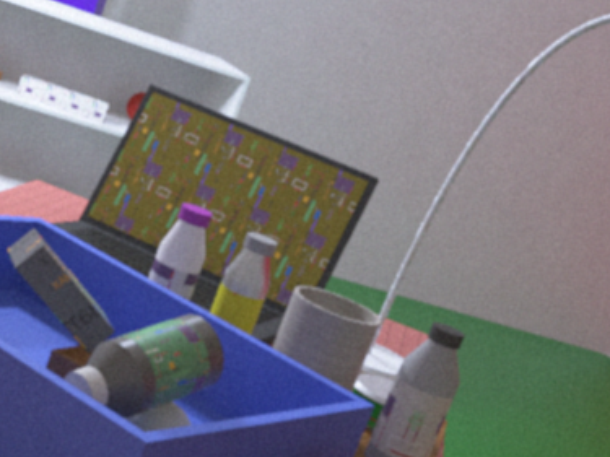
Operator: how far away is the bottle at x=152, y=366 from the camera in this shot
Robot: Somewhere near 860 mm.
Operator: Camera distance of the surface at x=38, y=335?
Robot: Depth: 1132 mm.
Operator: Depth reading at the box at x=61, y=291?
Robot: Depth: 968 mm.
